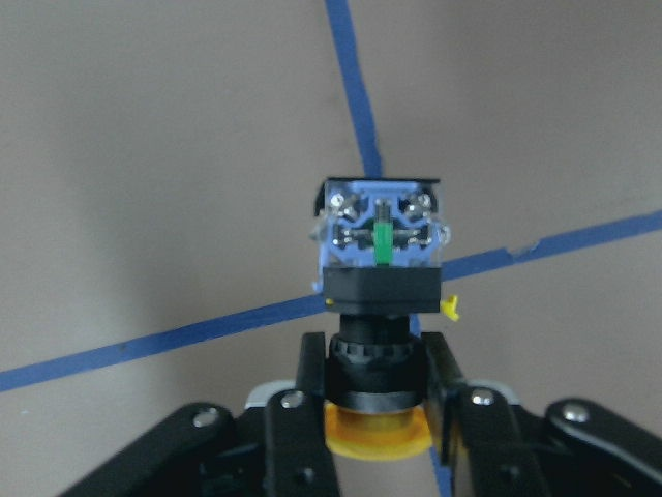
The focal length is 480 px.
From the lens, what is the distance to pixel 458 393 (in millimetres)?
118

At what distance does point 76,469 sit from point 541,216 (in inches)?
11.12

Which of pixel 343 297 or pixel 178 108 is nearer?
pixel 343 297

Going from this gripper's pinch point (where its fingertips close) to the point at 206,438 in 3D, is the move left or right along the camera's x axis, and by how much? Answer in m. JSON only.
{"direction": "left", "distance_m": 0.039}

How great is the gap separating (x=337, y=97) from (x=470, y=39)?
2.62 inches

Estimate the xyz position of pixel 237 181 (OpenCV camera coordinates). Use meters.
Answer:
(-0.049, -0.031, 0.234)

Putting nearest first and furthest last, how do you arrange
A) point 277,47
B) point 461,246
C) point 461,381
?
point 461,381, point 277,47, point 461,246

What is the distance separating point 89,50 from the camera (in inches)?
8.64

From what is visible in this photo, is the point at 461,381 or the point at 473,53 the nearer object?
the point at 461,381

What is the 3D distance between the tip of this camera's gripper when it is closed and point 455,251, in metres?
0.104

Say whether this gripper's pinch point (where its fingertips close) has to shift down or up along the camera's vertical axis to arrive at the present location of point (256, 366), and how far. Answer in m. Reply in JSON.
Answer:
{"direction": "down", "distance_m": 0.024}

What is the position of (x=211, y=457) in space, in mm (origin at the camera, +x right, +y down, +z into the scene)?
(-27, 44, 101)

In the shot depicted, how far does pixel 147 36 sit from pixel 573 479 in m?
0.231

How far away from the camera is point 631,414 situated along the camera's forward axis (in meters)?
0.267

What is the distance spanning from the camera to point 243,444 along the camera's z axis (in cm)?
10.5

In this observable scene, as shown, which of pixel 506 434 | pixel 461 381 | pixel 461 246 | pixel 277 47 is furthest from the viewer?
pixel 461 246

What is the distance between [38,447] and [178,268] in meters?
0.130

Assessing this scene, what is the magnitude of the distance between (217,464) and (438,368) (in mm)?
62

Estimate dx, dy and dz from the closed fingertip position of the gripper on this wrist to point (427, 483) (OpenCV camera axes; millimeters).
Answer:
(38, 94, 113)

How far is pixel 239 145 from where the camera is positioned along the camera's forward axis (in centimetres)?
23.0

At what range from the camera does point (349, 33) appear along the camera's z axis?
0.727 ft

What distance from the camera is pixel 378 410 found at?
0.438ft

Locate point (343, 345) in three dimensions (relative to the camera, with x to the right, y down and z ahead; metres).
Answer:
(0.001, 0.028, 0.140)

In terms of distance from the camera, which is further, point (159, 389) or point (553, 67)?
point (159, 389)

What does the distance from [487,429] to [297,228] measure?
0.509 feet

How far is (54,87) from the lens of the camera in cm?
22.2

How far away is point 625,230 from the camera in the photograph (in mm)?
245
